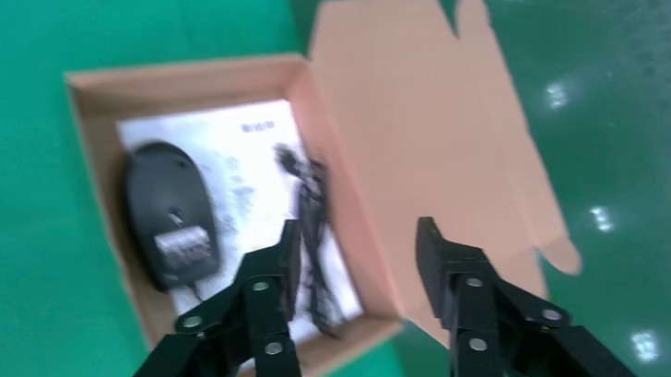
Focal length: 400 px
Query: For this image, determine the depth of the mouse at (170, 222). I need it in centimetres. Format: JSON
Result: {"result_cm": 27.5}
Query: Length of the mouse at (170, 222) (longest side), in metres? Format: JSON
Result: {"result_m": 0.105}
